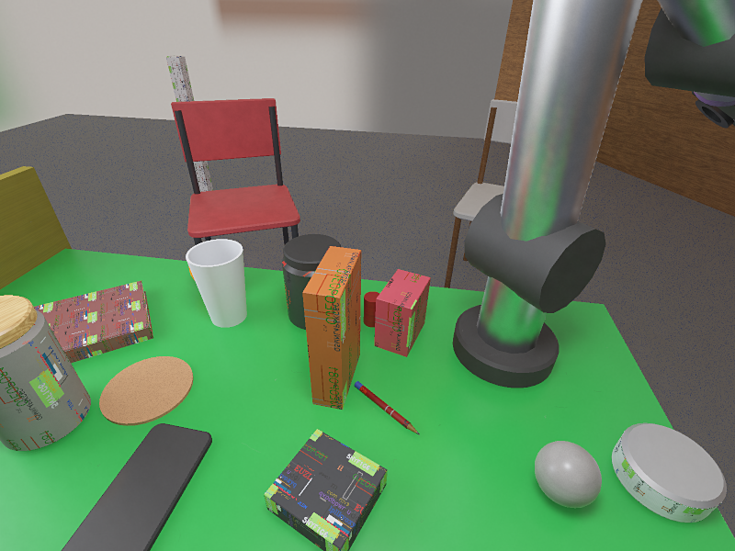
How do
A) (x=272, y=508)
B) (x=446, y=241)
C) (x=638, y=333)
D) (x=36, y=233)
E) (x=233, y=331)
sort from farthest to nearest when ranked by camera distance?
(x=446, y=241)
(x=638, y=333)
(x=36, y=233)
(x=233, y=331)
(x=272, y=508)

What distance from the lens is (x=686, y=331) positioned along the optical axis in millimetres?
1773

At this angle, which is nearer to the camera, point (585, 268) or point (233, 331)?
point (585, 268)

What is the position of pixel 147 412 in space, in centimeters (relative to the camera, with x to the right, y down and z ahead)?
(-24.7, 15.4, 44.1)

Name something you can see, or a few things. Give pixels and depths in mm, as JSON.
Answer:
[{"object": "coaster", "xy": [146, 390], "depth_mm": 466}, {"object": "box", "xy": [401, 311], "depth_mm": 487}, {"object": "ball", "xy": [568, 474], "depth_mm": 344}, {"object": "can", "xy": [668, 473], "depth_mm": 362}]

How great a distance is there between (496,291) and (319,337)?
0.214 metres

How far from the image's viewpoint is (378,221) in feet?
8.642

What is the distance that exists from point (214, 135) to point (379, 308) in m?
1.530

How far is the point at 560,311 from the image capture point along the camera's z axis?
61.1 centimetres

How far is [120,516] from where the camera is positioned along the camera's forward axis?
34.7 cm

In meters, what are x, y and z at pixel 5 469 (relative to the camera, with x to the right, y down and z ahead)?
(-0.358, 0.192, 0.388)

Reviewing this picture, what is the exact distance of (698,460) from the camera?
37.3cm

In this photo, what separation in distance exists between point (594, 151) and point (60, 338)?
2.140ft

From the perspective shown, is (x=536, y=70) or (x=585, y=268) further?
(x=585, y=268)

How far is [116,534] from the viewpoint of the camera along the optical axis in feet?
1.101

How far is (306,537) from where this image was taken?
342 mm

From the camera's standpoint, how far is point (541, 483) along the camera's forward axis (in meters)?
0.361

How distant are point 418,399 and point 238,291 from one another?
0.280 meters
